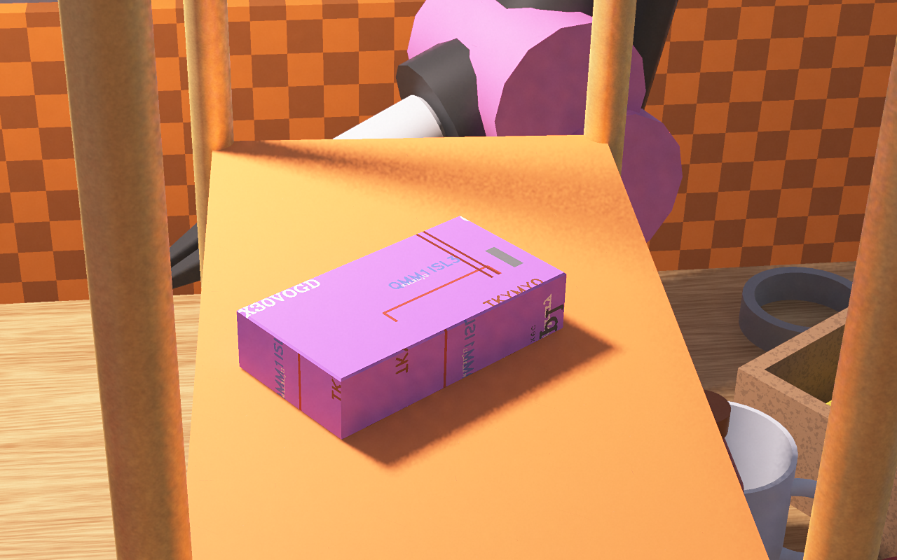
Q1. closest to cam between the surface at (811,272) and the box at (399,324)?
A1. The box at (399,324).

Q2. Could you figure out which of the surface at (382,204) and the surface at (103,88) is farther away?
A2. The surface at (382,204).

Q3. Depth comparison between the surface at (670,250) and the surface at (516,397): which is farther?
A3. The surface at (670,250).

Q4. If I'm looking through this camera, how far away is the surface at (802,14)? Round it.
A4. 52 inches.

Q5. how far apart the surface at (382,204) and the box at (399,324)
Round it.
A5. 6 inches.

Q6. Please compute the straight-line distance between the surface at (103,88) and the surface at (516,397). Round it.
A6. 11 inches.

